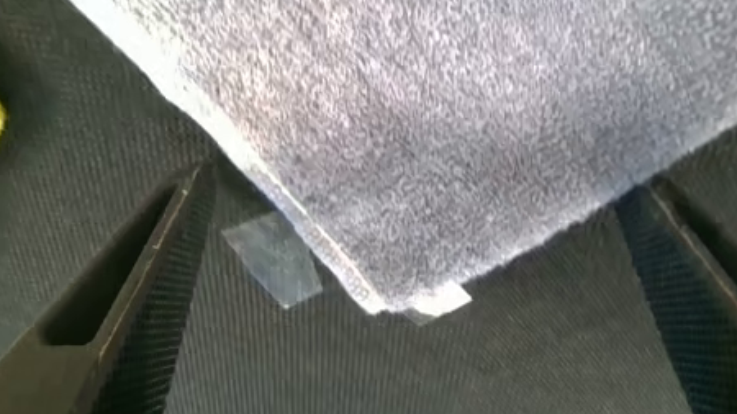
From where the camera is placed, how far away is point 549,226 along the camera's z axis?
0.119 m

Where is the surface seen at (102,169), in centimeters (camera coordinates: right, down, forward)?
(-6.6, -0.9, 13.0)

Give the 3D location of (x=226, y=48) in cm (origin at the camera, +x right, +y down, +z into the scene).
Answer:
(-2.9, -3.2, 10.7)

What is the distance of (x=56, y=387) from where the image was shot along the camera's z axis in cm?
6.8

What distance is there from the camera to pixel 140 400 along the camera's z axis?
0.270ft

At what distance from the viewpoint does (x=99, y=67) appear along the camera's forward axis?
0.116 m

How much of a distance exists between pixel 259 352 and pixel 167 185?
7.1 centimetres

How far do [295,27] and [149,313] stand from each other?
0.060 m

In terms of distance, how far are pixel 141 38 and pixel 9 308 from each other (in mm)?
102

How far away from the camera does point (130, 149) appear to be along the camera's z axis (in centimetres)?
12.6

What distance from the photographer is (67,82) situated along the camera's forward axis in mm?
119

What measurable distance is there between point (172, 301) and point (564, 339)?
0.104 metres

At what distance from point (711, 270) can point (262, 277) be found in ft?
0.335

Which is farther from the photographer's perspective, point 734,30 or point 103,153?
point 103,153

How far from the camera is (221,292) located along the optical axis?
0.482 ft

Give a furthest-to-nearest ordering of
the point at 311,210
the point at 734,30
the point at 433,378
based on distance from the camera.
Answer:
the point at 433,378 > the point at 311,210 > the point at 734,30

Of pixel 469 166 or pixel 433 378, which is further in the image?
pixel 433 378

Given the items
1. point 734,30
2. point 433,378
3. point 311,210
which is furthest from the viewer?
point 433,378

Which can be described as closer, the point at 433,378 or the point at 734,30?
the point at 734,30

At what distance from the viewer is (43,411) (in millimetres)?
65

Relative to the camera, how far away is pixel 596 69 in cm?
10.3

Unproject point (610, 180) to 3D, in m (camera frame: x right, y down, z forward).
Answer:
(0.052, -0.006, 0.113)
